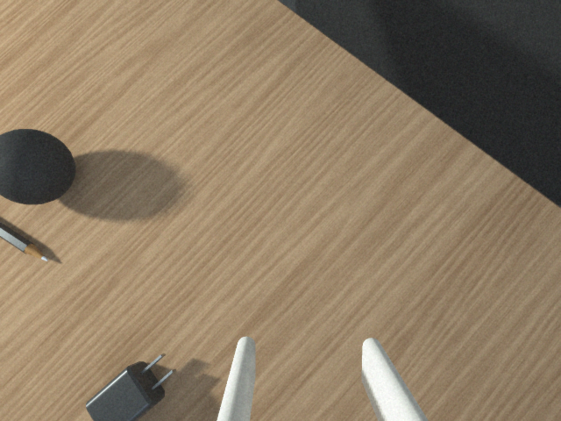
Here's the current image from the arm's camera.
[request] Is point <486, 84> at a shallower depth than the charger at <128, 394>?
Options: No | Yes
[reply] No
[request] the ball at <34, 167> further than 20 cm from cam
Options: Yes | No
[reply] Yes
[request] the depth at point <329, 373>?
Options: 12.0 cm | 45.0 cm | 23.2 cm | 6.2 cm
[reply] 23.2 cm
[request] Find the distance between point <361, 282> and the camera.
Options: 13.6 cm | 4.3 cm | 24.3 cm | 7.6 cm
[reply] 24.3 cm
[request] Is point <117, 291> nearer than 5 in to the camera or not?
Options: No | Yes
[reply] No
